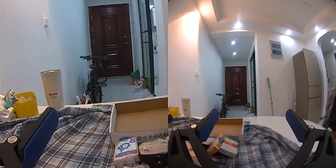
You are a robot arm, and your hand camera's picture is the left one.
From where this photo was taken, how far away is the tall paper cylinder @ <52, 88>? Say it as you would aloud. fifty-five centimetres
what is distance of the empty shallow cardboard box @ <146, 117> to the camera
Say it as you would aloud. forty-two centimetres
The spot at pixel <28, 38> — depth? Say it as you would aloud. one hundred seven centimetres
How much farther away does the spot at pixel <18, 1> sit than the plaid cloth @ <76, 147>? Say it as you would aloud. fifty-two centimetres
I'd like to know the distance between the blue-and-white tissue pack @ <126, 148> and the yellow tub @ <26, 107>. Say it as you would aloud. thirty-seven centimetres
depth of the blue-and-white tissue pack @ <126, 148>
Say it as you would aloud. twenty-eight centimetres
